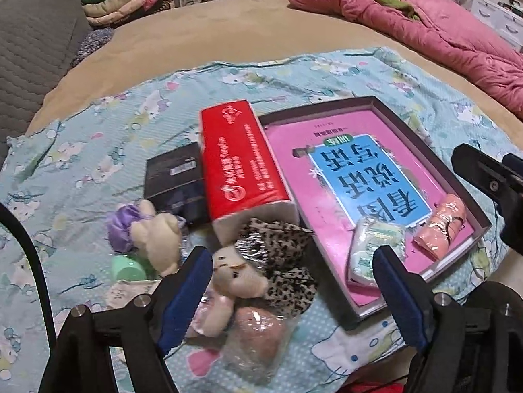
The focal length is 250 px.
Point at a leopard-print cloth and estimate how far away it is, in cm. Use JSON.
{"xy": [285, 243], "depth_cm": 21.3}
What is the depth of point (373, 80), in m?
0.523
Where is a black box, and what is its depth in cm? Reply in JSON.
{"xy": [172, 175], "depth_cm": 25.3}
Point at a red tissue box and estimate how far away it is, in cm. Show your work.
Pixel: (240, 163)
Edges: (204, 180), (273, 159)
Apparent span = sqrt((273 - 204)^2 + (180 - 159)^2) = 72 px
Physical span ≈ 7.0 cm
Distance from the camera = focal length * physical span / apparent span = 250 * 7.0 / 72 = 24.3 cm
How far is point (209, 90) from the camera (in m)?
0.480
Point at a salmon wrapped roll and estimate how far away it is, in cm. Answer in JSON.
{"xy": [442, 223], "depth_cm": 26.3}
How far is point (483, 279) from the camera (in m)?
0.242
